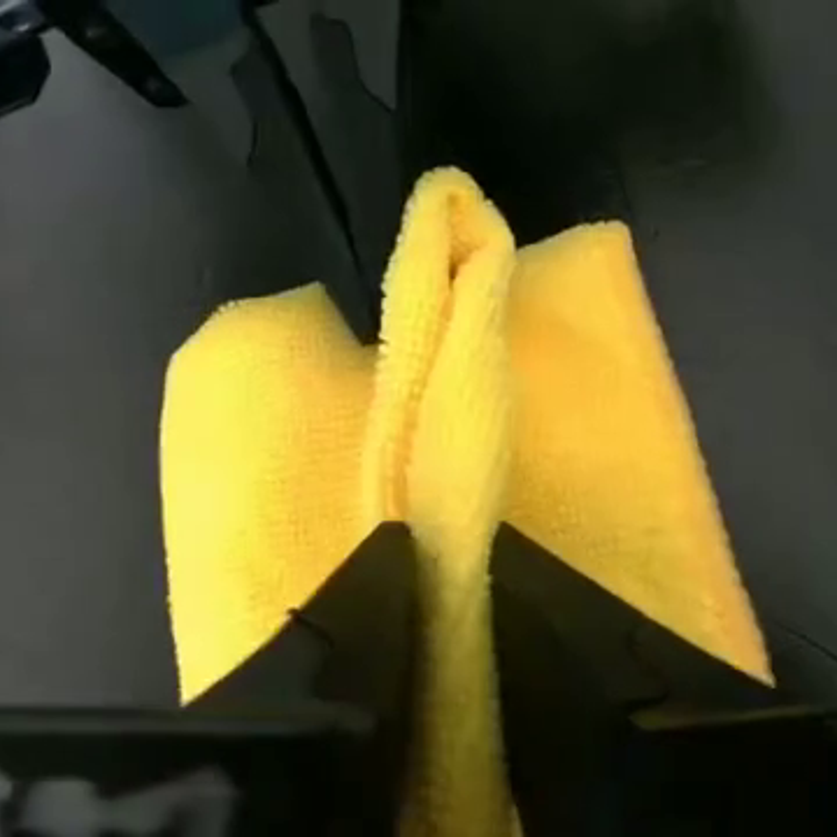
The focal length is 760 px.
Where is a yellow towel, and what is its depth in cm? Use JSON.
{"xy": [510, 419], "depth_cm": 10.2}
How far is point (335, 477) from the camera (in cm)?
12.1
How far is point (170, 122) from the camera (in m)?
0.22
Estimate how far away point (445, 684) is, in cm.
8.4
